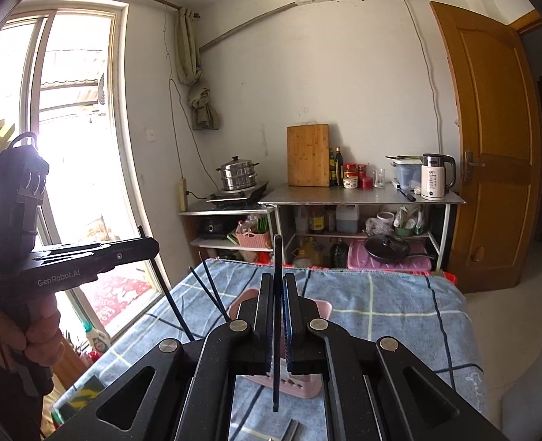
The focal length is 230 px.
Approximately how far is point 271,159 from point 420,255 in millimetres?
1249

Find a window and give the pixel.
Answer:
(75, 143)

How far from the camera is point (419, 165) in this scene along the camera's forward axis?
1101 mm

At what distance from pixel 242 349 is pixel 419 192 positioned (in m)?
1.314

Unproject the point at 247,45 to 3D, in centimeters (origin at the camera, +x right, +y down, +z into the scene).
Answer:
(-20.0, -141.7, 140.9)

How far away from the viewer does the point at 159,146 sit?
1.360 m

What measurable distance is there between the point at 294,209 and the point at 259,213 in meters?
0.381

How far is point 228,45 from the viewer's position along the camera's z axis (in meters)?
1.449

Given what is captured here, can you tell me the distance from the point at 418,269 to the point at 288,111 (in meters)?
1.374

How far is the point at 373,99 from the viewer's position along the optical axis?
4.169ft

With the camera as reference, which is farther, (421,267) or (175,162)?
(175,162)

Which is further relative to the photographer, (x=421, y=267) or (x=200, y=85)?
(x=200, y=85)

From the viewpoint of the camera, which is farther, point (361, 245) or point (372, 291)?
point (361, 245)

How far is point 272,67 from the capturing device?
142.9 cm

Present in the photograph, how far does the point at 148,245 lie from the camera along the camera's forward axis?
175mm

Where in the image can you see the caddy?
(242,304)

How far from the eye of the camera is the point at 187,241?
1.646m

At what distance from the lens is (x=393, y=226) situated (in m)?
1.379

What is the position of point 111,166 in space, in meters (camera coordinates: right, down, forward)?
(-1.139, -0.391, 1.274)
